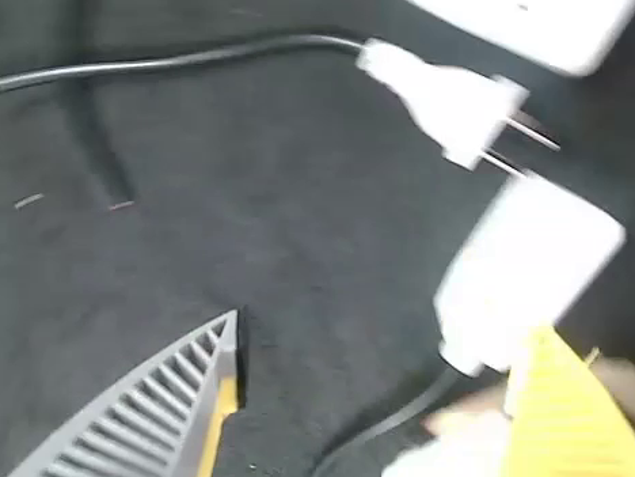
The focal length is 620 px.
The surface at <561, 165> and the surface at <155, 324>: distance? approximately 134 millimeters
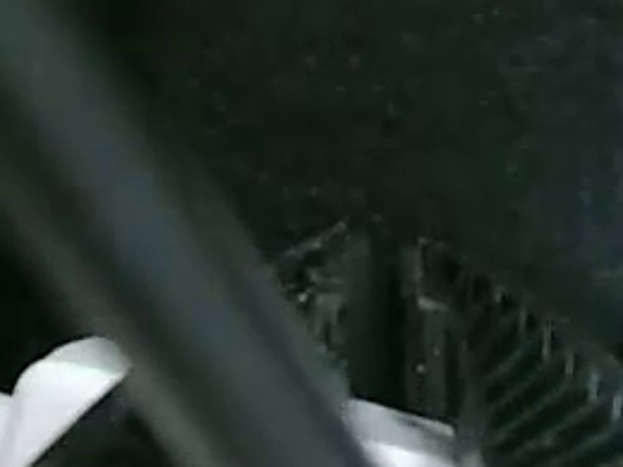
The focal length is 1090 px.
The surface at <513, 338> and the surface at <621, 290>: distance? approximately 15 millimeters
